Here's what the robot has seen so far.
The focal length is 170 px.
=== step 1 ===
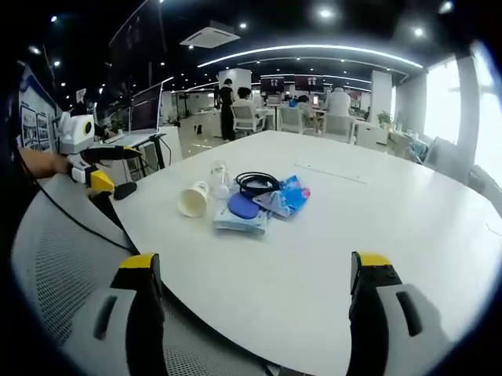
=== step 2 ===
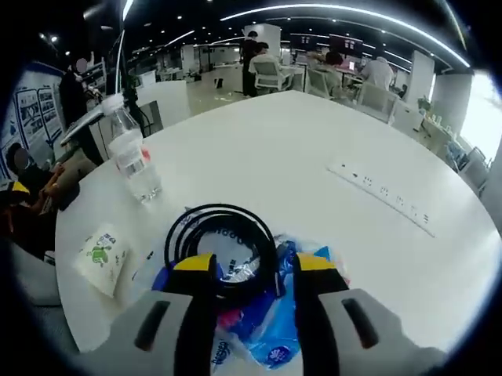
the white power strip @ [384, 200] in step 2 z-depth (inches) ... 9
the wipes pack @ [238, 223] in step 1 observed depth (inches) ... 12
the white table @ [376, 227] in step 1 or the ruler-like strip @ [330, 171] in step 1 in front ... white table
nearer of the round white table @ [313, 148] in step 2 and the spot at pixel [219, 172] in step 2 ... spot at pixel [219, 172] in step 2
